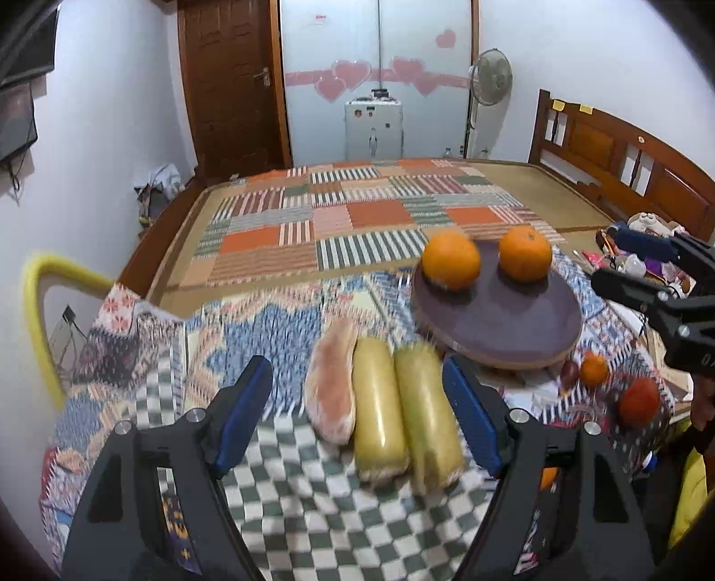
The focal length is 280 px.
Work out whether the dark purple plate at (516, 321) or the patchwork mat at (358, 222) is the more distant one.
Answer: the patchwork mat
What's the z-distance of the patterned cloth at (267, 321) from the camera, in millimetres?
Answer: 280 millimetres
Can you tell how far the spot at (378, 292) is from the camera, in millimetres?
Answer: 305 millimetres
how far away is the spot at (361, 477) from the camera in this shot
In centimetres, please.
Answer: 15 centimetres
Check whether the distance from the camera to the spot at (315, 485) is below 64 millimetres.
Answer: no
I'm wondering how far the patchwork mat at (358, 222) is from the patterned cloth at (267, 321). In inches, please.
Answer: 22 inches
